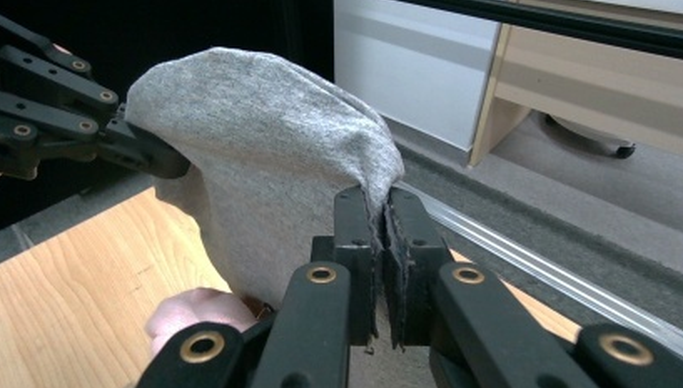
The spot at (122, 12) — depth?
1.177 m
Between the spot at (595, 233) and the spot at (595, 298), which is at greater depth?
The spot at (595, 233)
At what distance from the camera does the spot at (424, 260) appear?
0.075 m
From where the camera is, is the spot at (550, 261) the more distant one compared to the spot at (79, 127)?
Yes
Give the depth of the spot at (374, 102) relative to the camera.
1.698 m
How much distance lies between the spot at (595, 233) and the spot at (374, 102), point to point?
1.020 m
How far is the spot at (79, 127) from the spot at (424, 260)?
0.165 m
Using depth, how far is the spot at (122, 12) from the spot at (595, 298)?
1.705 m
